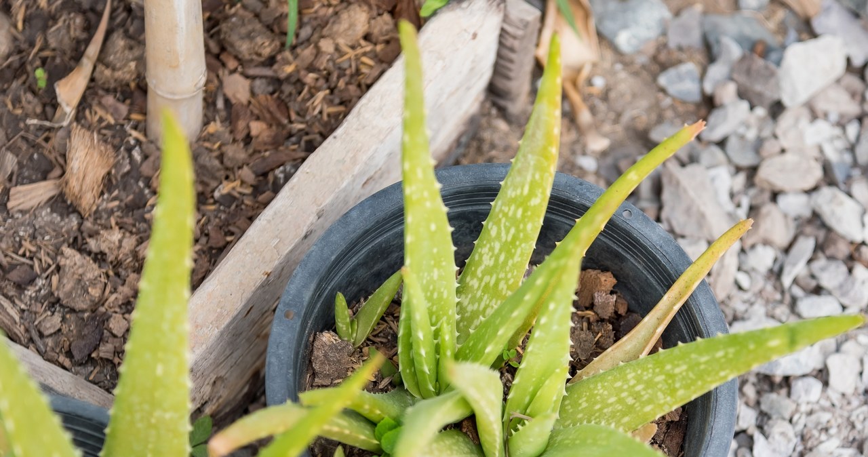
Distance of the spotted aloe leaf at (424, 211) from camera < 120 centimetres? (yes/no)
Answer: yes
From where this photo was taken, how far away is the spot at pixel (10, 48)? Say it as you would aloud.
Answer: ninety-four centimetres
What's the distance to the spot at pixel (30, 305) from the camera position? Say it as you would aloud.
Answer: eighty-nine centimetres
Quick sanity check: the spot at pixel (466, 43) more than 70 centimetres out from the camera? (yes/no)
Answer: yes
